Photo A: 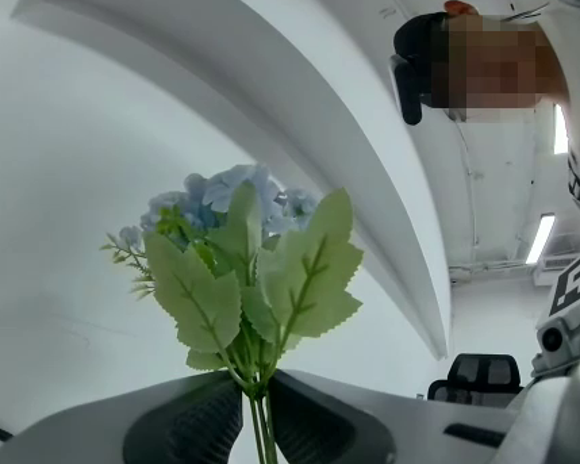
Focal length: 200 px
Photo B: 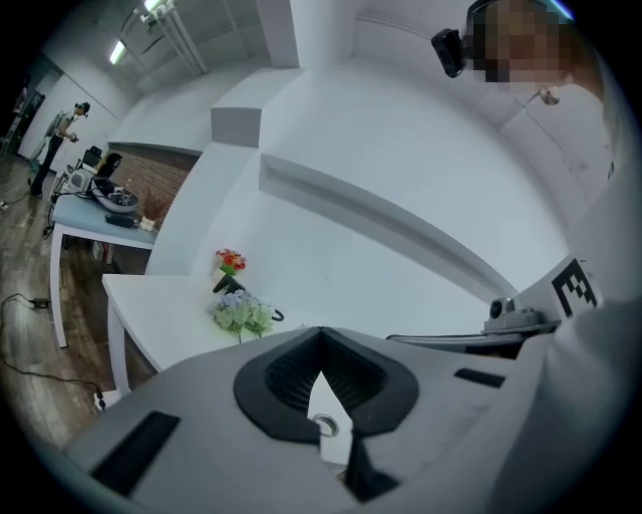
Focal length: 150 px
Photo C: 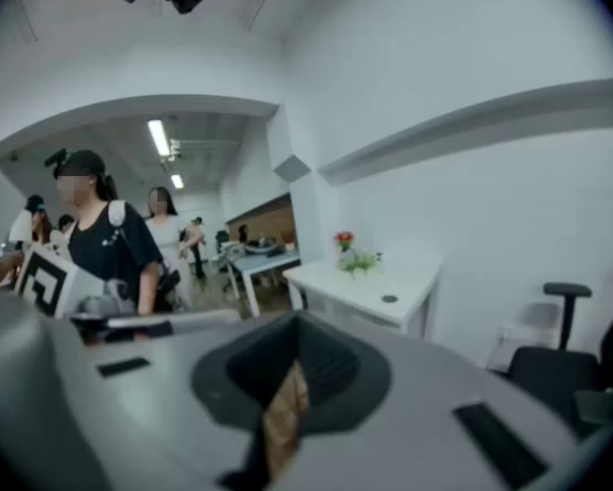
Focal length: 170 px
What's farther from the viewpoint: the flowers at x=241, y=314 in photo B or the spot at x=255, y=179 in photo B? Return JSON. {"answer": "spot at x=255, y=179 in photo B"}
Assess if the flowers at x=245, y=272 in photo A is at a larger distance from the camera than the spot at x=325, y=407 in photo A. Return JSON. {"answer": true}
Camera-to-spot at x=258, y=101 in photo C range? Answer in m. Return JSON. {"answer_m": 1.054}
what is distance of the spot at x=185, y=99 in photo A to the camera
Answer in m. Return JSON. {"answer_m": 0.335}
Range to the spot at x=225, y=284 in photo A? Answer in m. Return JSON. {"answer_m": 0.092}
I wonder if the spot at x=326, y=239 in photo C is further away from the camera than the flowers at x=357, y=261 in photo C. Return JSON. {"answer": true}
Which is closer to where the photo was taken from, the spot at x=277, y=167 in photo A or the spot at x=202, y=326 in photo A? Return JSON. {"answer": "spot at x=202, y=326 in photo A"}
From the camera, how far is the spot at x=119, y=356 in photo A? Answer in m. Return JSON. {"answer_m": 0.166}
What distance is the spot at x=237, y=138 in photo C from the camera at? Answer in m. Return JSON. {"answer_m": 3.107}
